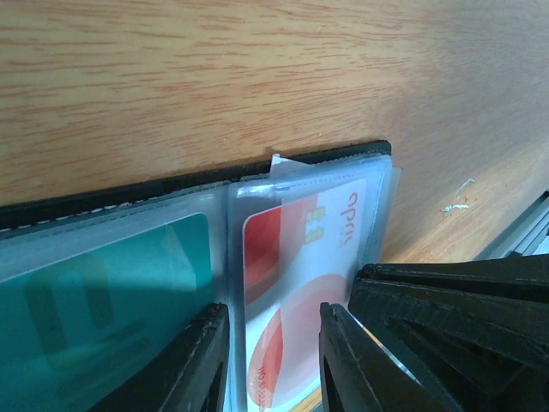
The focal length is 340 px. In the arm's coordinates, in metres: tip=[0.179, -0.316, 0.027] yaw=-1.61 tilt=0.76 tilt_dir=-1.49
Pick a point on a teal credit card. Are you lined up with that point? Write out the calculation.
Teal credit card: pixel (88, 318)
Where the gripper would land if lowered vertically: (258, 310)
Error right in the picture ~ -0.043 m
Error up in the picture ~ 0.019 m, after correcting for the viewing angle (in raw pixels, the point is below the landing spot)
Picture right, in the arm's axes = (cos(yaw), sin(yaw)) = (cos(-1.61), sin(-1.61)) = (-0.039, -0.999)
Picture up, in the arm's axes = (-sin(yaw), cos(yaw)) = (0.999, -0.039)
Move = error right * picture right + error up * picture up = -0.043 * (-0.039, -0.999) + 0.019 * (0.999, -0.039) = (0.021, 0.042) m
Target = tip + move = (0.179, -0.316) + (0.021, 0.042) = (0.200, -0.274) m
Length of the move = sqrt(0.021**2 + 0.042**2) = 0.047 m
Lined up (within 0.02 m)? 0.047 >= 0.02, so no
